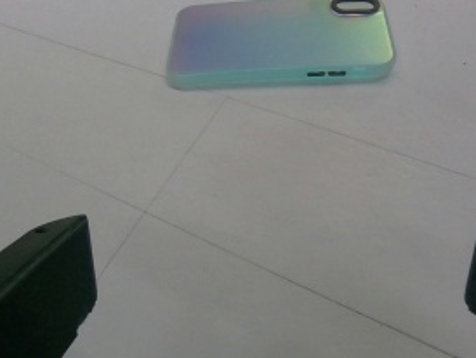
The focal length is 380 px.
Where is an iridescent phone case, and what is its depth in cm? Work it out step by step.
Pixel: (280, 44)
Edge pixels: (171, 47), (391, 38)
Apparent span = sqrt((391 - 171)**2 + (47 - 38)**2) = 220 px
Actual span ~ 14.9 cm
Depth = focal length * actual span / apparent span = 380 * 14.9 / 220 = 25.7 cm
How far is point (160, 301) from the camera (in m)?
0.184
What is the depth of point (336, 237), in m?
0.190
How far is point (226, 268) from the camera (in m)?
0.188
